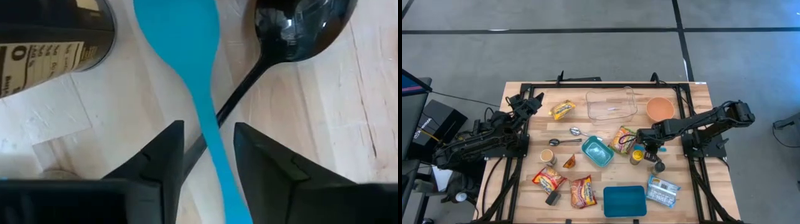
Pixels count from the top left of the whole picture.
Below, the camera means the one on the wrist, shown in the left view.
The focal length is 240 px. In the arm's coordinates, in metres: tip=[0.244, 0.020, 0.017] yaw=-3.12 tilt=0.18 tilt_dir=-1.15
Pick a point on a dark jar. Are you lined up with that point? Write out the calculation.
Dark jar: pixel (18, 29)
Spot straight below the gripper: (210, 117)
Gap right in the image ≈ -0.056 m
Gap up in the image ≈ 0.042 m
Image right, in the arm's axes = (cos(yaw), sin(yaw)) = (cos(-3.12), sin(-3.12)) = (-1.000, -0.022)
Image up, in the arm's axes = (-sin(yaw), cos(yaw)) = (0.022, -1.000)
Move = gap right · image right + gap up · image up = -0.056 · (-1.000, -0.022) + 0.042 · (0.022, -1.000) = (0.057, -0.041) m
New position = tip + move = (0.244, 0.020) + (0.057, -0.041) = (0.301, -0.021) m
Distance to move = √(0.057² + (-0.041)²) = 0.070 m
Lined up (within 0.02 m)? 0.070 ≥ 0.02, so no
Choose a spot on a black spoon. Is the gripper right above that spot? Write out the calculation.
Black spoon: pixel (299, 9)
Spot straight below the gripper: (210, 117)
Gap right in the image ≈ 0.037 m
Gap up in the image ≈ 0.053 m
Image right, in the arm's axes = (cos(yaw), sin(yaw)) = (cos(-3.12), sin(-3.12)) = (-1.000, -0.022)
Image up, in the arm's axes = (-sin(yaw), cos(yaw)) = (0.022, -1.000)
Move = gap right · image right + gap up · image up = 0.037 · (-1.000, -0.022) + 0.053 · (0.022, -1.000) = (-0.036, -0.054) m
New position = tip + move = (0.244, 0.020) + (-0.036, -0.054) = (0.208, -0.034) m
Distance to move = √((-0.036)² + (-0.054)²) = 0.065 m
Lined up (within 0.02 m)? 0.065 ≥ 0.02, so no
